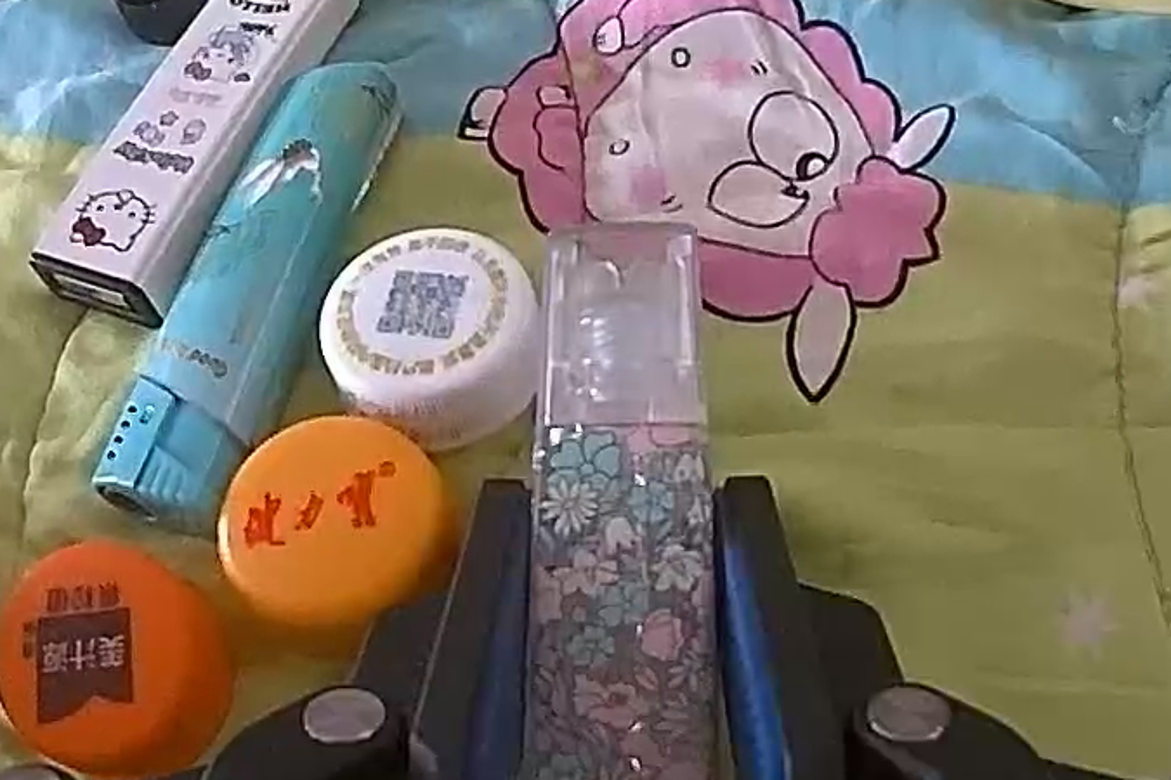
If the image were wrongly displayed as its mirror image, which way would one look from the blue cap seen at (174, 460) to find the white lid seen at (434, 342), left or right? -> Left
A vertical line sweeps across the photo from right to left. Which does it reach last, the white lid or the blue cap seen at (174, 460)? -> The blue cap
